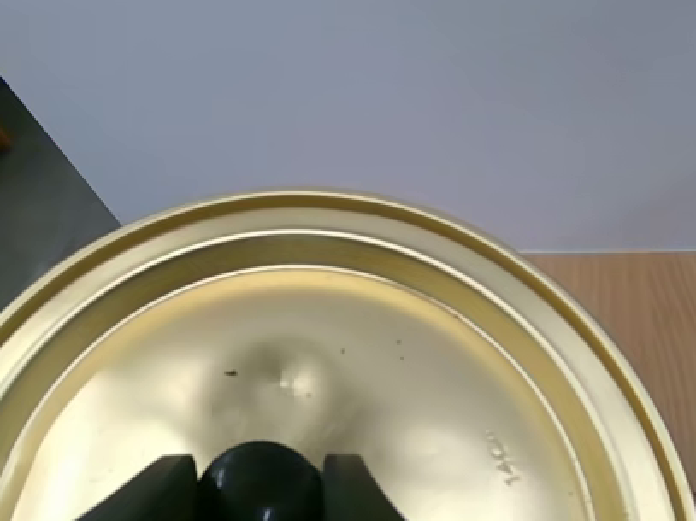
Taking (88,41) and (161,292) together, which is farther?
(88,41)

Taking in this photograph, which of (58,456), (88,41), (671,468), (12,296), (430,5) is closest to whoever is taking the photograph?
(671,468)

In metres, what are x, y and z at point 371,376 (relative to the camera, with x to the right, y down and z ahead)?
(0.005, 0.027, 0.154)

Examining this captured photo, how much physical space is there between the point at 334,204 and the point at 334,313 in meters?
0.027

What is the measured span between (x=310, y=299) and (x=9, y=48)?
0.418 meters

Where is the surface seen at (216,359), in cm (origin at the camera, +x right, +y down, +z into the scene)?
(-3.1, 2.4, 15.7)

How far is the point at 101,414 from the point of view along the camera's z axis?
0.506 ft

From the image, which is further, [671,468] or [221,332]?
[221,332]

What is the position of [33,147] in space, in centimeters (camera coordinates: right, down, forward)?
(-116.2, -41.5, 245.9)

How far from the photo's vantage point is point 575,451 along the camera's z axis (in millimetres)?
141

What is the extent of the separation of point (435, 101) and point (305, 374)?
31.8 centimetres

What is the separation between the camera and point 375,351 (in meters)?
0.156

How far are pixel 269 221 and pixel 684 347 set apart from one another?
375mm

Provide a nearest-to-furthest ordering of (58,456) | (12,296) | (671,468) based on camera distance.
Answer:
(671,468) < (58,456) < (12,296)

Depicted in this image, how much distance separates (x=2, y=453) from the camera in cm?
15.0

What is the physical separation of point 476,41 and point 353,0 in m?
0.075

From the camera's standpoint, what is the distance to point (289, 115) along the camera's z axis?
1.546 feet

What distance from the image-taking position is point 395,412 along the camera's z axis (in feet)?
0.493

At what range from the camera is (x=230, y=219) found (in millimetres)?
166

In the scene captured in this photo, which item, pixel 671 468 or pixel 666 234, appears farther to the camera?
pixel 666 234

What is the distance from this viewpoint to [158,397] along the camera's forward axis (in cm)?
15.5

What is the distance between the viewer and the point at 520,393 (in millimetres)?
148

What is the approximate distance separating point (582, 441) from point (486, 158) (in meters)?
0.347
